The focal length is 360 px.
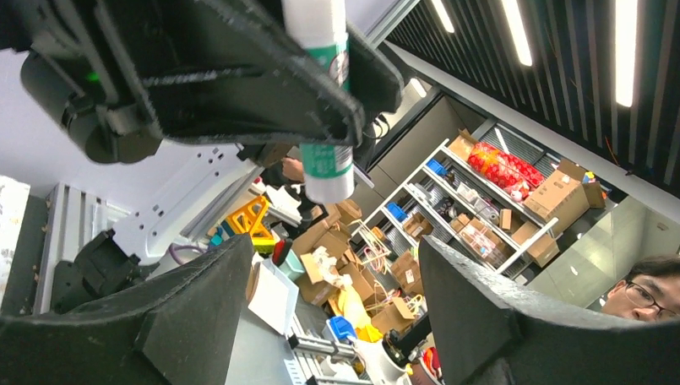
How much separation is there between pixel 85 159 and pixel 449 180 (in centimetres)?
400.9

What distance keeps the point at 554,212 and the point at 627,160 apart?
93.7cm

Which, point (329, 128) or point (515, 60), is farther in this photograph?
point (515, 60)

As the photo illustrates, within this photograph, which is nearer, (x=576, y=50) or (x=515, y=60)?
(x=576, y=50)

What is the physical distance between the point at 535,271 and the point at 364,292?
5.899 ft

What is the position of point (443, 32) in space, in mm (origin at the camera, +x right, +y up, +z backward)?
(1209, 1879, -4268)

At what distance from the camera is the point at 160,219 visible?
0.457 m

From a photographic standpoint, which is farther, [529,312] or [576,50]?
[576,50]

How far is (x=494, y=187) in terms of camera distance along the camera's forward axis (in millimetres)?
3778

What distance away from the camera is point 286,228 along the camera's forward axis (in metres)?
1.888

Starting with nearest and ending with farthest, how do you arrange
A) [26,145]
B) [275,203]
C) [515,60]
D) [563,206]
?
1. [26,145]
2. [275,203]
3. [563,206]
4. [515,60]

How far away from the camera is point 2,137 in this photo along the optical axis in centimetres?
61.1

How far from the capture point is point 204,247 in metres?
0.910

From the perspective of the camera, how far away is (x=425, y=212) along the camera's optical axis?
4312 millimetres

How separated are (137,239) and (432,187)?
14.029ft

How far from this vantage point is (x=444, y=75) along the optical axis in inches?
190.66

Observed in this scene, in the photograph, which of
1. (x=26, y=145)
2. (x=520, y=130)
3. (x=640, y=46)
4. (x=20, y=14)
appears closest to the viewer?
(x=20, y=14)

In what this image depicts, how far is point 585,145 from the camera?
3.876 m

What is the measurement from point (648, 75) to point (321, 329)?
9.800 ft

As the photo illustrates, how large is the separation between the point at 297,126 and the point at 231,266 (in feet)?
0.171

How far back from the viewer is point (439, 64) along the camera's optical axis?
5020 millimetres

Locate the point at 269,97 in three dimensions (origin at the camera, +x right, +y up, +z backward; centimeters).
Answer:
(-2.3, 3.1, -11.8)

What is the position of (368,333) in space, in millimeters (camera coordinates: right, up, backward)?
(242, -1189, -3054)
